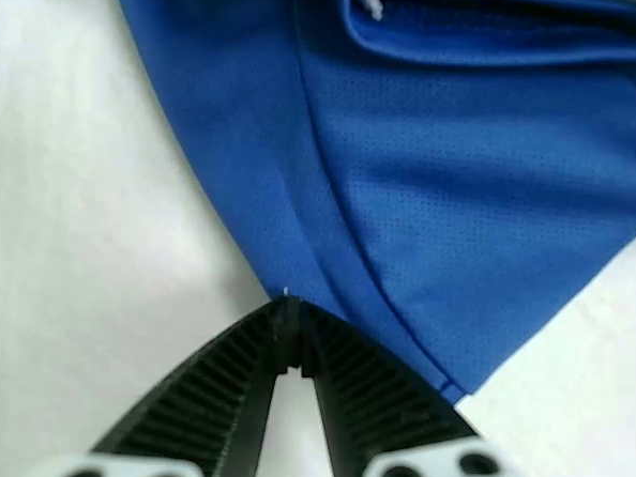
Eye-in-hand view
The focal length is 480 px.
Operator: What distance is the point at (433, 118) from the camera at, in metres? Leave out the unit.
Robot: 0.143
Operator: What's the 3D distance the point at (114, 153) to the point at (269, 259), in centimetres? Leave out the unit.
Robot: 6.0
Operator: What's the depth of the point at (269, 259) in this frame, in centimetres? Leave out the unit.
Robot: 14.2
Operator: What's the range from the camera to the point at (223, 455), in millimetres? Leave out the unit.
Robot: 81
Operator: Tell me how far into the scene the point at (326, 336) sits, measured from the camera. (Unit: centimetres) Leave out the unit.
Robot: 11.5
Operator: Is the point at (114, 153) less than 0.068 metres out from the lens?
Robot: no
